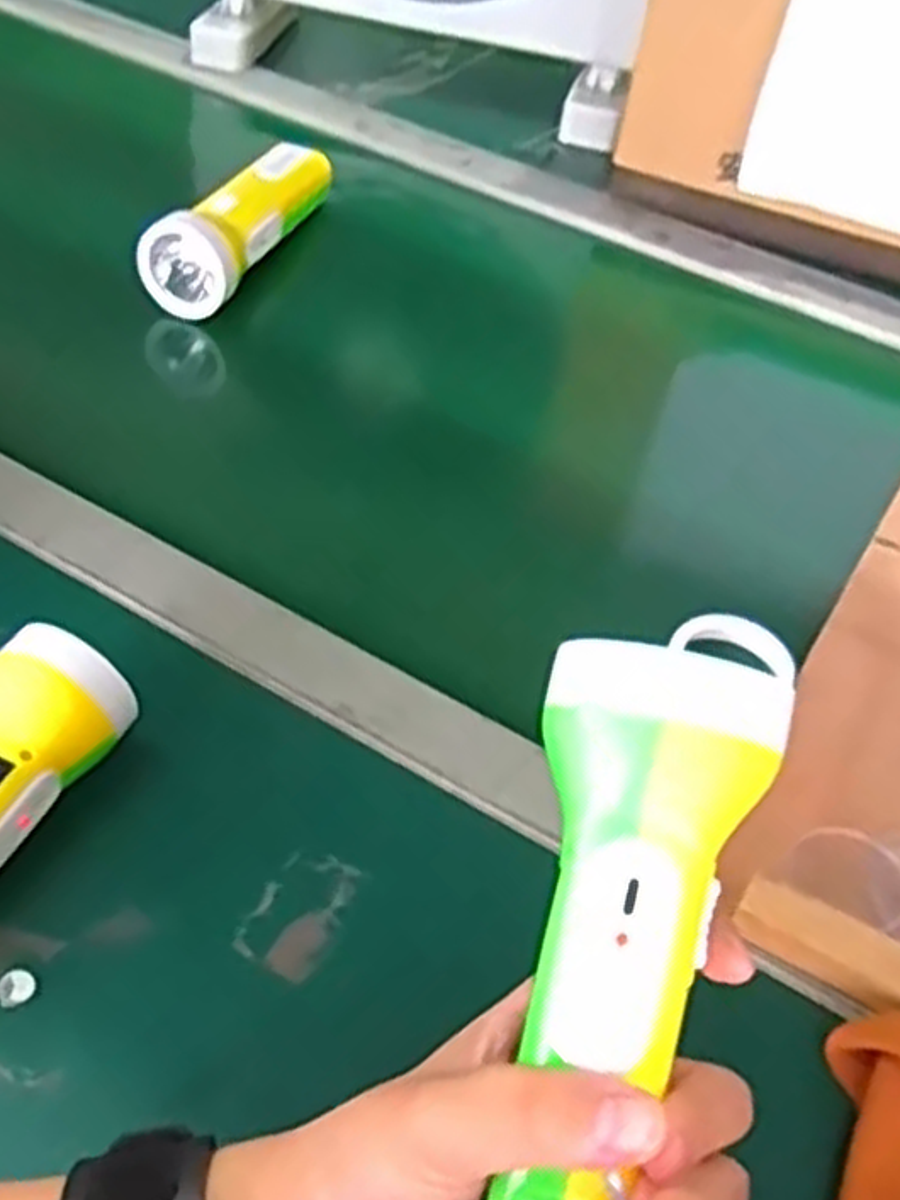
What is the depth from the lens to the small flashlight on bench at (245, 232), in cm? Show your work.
Edge pixels: (316, 148), (158, 306)
Real size across the view ≈ 13.6 cm
Apparent size = √((316 - 158)² + (306 - 148)²) = 223 px
Focal length ≈ 1130 px
Depth = focal length × real size / apparent size = 1130 × 13.6 / 223 = 68.9 cm
